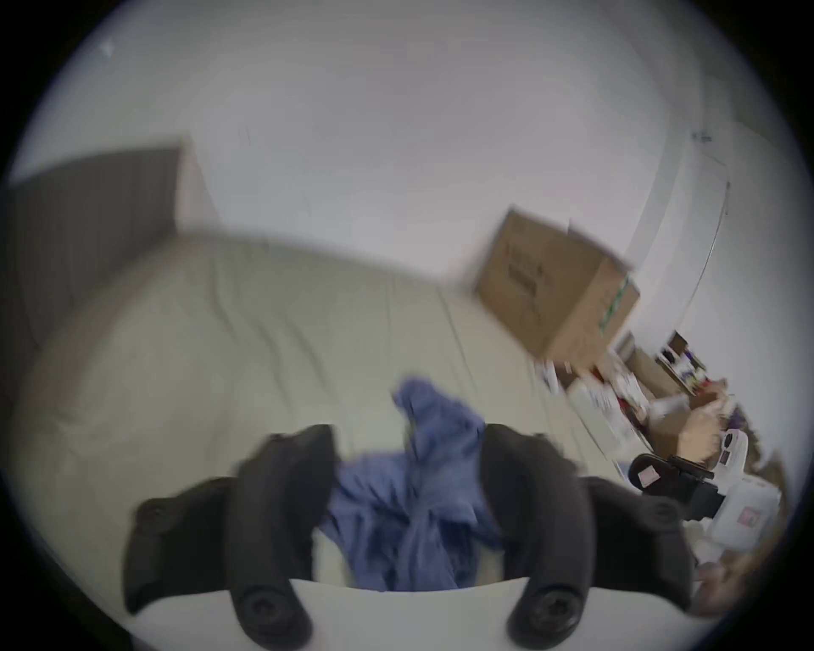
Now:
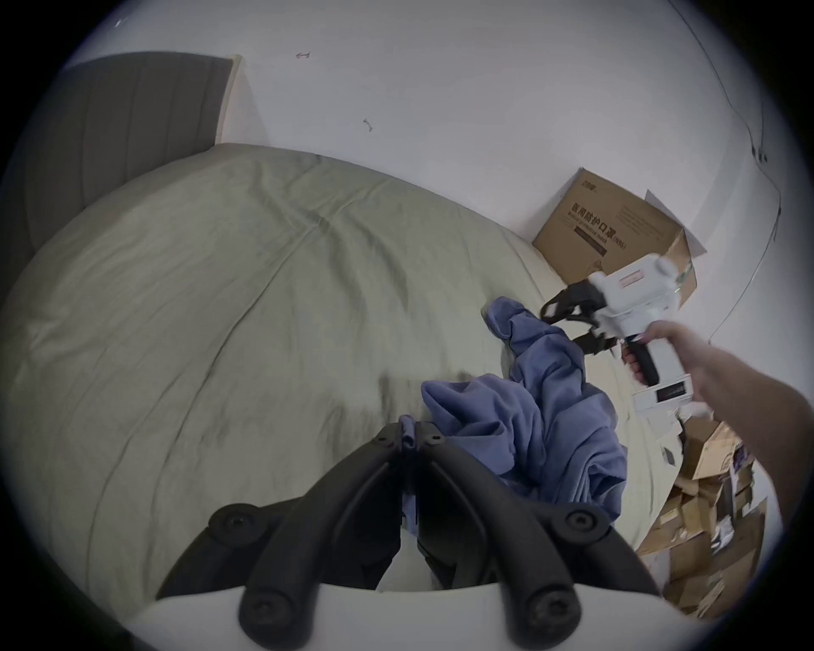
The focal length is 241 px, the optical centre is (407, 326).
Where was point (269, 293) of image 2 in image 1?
[233, 406]
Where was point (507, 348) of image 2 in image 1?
[411, 421]
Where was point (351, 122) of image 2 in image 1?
[292, 206]
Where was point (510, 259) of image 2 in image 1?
[438, 323]
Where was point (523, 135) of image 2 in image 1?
[450, 193]
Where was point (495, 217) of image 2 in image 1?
[434, 273]
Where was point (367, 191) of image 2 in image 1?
[305, 283]
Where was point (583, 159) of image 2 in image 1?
[512, 202]
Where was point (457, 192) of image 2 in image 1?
[394, 258]
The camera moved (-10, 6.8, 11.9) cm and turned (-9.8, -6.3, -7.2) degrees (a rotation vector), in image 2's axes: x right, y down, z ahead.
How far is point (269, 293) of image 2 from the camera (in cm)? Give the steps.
In image 1: (233, 406)
Lens distortion: too large to triangulate
Depth ≈ 20.7 cm
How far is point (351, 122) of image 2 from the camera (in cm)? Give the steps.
In image 1: (292, 206)
Lens distortion: too large to triangulate
Depth ≈ 66.1 cm
